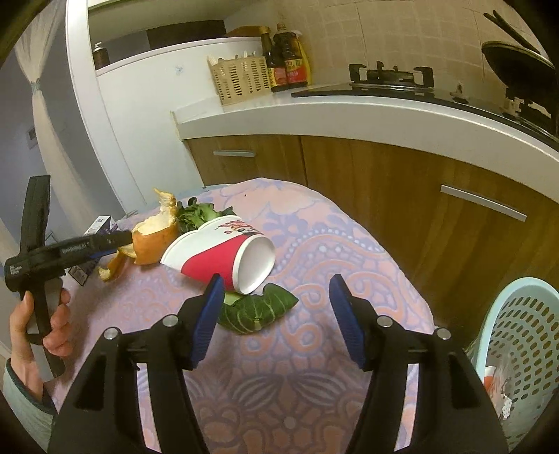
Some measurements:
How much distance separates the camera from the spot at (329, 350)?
In this image, the depth of the spot at (329, 350) is roughly 5 inches.

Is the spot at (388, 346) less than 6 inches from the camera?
yes

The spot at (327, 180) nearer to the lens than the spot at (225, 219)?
no

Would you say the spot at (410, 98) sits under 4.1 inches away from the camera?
no

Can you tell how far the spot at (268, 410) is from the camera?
From the lens, the spot at (268, 410) is about 4 inches away.

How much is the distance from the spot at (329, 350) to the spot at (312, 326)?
The real-world distance between the spot at (329, 350) and the spot at (312, 326) is approximately 1 inch.

